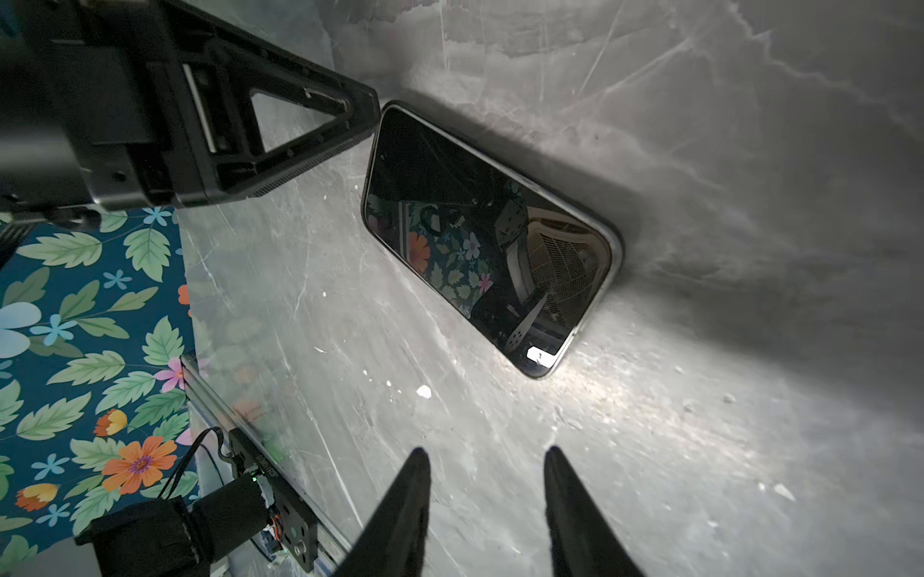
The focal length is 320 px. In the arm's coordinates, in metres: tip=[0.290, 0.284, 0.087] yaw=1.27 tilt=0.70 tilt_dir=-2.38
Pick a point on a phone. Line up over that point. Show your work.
Phone: at (518, 259)
Going straight down, the gripper lands at: (571, 372)
Gap right in the picture ≈ -0.022 m
Gap up in the picture ≈ 0.050 m
Picture right, in the arm's axes = (cos(yaw), sin(yaw)) = (cos(1.27), sin(1.27)) = (0.296, 0.955)
Picture up, in the arm's axes = (-sin(yaw), cos(yaw)) = (-0.955, 0.296)
Move = gap right · picture right + gap up · picture up = -0.022 · (0.296, 0.955) + 0.050 · (-0.955, 0.296) = (-0.054, -0.006) m
Target = tip + move = (0.290, 0.284) + (-0.054, -0.006) = (0.236, 0.278) m
Distance to move = √((-0.054)² + (-0.006)²) = 0.054 m
Lined up to begin with (within 0.02 m)? 0.054 ≥ 0.02, so no
